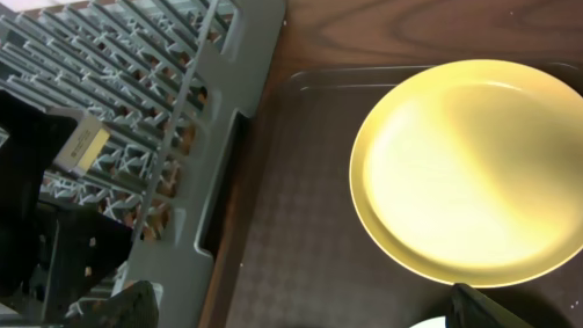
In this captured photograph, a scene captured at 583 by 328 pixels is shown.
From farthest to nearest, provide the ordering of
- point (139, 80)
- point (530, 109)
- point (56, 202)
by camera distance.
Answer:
point (139, 80), point (530, 109), point (56, 202)

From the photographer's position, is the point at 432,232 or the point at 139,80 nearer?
the point at 432,232

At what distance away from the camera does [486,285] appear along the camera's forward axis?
0.257 metres

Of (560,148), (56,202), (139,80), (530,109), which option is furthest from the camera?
(139,80)

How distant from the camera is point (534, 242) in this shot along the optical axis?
10.33 inches

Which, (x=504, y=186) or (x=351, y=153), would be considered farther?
(x=351, y=153)

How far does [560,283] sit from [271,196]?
24.2cm

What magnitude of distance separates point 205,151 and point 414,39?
23.1cm

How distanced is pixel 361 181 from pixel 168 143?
0.169 metres

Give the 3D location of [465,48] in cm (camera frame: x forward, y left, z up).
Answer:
(34.6, -16.0, 10.6)

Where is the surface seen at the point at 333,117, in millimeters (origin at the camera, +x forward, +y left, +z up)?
(374, -41, 46)

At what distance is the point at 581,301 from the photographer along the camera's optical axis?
0.797 ft

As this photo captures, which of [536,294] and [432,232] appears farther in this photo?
[432,232]

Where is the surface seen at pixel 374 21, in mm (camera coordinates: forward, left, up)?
(399, -88, 150)

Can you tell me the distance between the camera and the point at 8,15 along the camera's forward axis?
2.028ft

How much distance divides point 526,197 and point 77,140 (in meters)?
0.317

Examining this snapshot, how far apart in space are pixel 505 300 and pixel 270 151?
0.243 m

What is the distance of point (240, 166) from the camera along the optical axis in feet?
1.305

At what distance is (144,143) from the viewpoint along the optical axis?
0.433m

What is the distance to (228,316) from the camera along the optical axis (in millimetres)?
344

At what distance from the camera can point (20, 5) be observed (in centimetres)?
74.2

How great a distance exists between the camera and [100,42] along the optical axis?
0.543 meters

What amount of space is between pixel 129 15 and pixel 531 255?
0.522 metres
